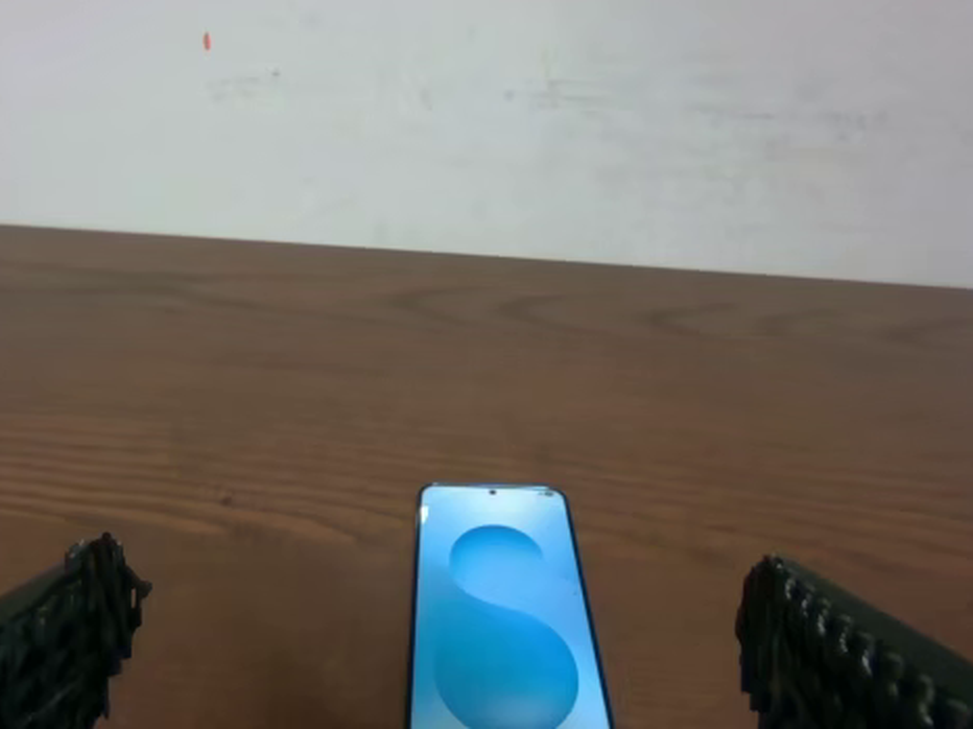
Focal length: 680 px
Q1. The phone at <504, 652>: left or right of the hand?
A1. Right

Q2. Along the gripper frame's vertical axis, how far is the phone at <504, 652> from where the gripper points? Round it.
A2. Down by 15 centimeters

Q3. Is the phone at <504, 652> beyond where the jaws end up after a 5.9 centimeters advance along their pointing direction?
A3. Yes

